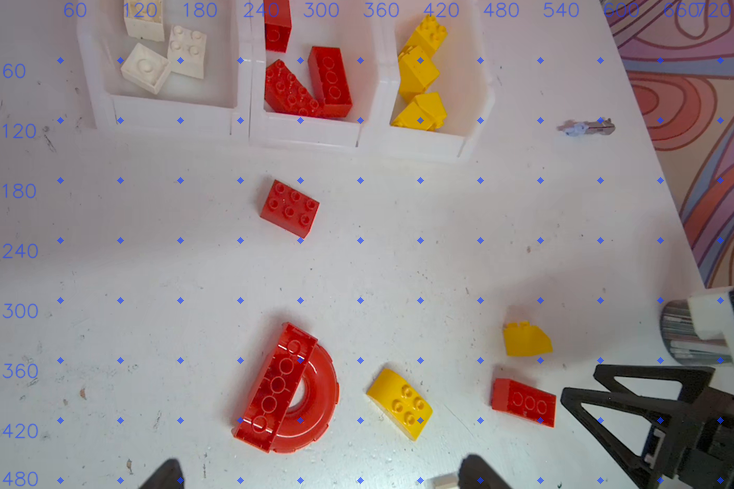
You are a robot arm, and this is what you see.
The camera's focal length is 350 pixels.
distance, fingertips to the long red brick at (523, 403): 35 centimetres
